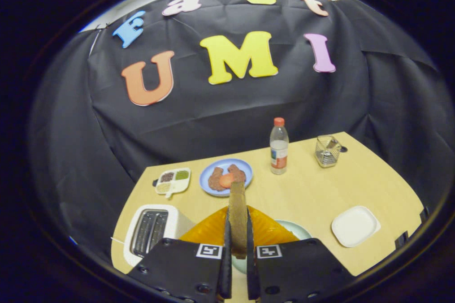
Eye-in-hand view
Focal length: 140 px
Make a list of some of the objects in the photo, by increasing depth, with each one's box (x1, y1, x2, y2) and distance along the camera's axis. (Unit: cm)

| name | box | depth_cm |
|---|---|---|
| white toaster | [123, 204, 195, 267] | 20.6 |
| light green plate | [232, 220, 312, 274] | 28.1 |
| plastic bottle | [270, 117, 289, 174] | 44.2 |
| white divided sauce dish | [155, 168, 191, 199] | 49.3 |
| yellow letter | [200, 31, 278, 85] | 55.5 |
| orange letter | [121, 51, 174, 106] | 57.2 |
| blue plate | [199, 158, 253, 197] | 60.4 |

